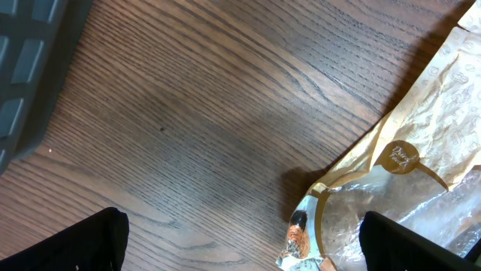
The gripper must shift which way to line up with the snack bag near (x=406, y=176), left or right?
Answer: right
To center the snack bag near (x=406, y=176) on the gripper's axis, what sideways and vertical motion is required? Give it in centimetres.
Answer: right by 10.9; down by 2.2
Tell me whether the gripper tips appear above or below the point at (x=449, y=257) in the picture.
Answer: above
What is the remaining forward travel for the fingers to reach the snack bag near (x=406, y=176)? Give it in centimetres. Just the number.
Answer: 6.1
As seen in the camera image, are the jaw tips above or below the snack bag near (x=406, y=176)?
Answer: below
